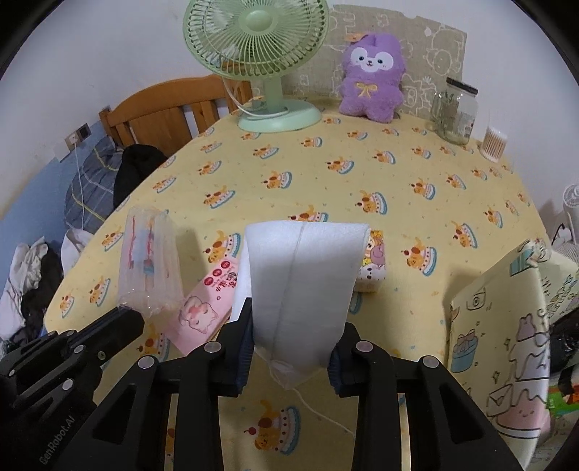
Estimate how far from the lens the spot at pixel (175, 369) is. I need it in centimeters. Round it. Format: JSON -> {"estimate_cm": 7}
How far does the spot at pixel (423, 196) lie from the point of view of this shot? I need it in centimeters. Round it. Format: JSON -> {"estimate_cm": 23}
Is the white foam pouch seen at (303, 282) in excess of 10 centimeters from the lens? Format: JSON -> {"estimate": false}
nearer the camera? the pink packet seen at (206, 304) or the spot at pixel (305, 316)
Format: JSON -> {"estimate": "spot at pixel (305, 316)"}
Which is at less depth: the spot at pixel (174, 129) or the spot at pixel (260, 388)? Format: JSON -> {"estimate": "spot at pixel (260, 388)"}
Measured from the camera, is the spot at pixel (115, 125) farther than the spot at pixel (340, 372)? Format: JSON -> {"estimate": true}
